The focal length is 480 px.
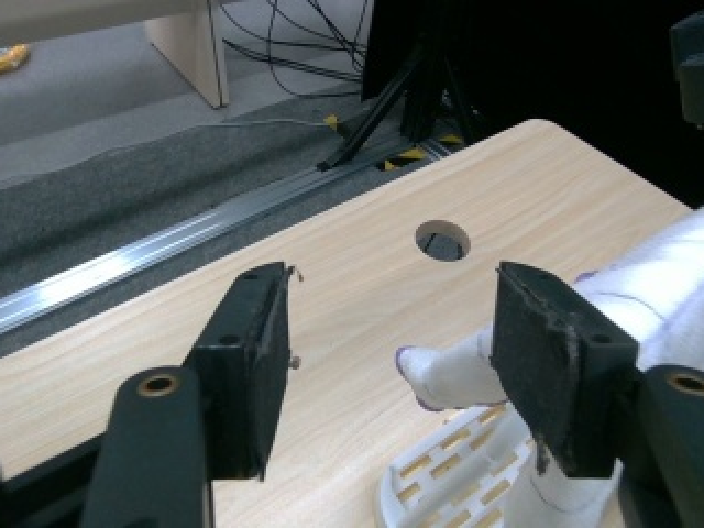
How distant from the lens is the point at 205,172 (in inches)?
54.73

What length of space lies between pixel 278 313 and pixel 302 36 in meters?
2.084

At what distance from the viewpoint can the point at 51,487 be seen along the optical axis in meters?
0.061

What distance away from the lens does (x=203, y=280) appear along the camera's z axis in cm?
37.1

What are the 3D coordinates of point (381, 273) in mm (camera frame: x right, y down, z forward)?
(25, 8, 391)

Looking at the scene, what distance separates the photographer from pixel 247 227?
1266mm

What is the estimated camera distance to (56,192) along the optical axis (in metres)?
1.281

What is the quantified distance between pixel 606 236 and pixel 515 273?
0.401m

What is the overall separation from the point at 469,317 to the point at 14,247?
1.200 meters

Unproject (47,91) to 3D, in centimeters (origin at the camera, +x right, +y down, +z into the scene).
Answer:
(-100.9, -57.3, 157.7)

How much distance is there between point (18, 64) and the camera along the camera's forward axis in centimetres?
165.2

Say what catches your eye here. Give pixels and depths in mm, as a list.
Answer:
- cloth [683,278]: 140 mm

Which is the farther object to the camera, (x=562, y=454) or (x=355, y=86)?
(x=355, y=86)

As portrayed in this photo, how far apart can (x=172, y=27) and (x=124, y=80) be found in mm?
252

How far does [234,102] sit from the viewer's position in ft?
5.351

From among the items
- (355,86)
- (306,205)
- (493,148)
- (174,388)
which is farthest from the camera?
(355,86)

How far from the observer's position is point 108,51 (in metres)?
1.771

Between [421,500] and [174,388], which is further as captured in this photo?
[421,500]
